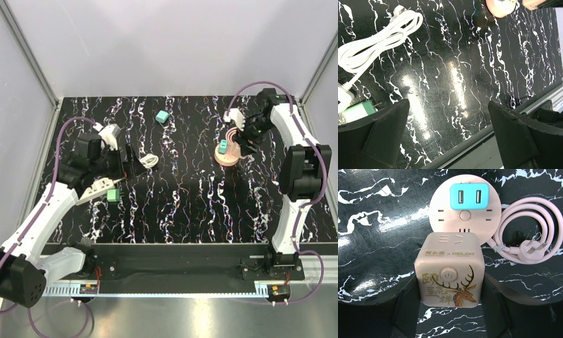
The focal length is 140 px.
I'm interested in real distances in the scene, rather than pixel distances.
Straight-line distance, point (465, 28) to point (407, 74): 200 mm.
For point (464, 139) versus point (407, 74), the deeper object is point (464, 139).
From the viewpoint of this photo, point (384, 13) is 277 mm away.
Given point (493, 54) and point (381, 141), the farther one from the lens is point (493, 54).
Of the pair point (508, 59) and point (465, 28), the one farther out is point (508, 59).
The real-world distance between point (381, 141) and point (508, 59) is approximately 459 mm.
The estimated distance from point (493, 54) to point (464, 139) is 268 mm.
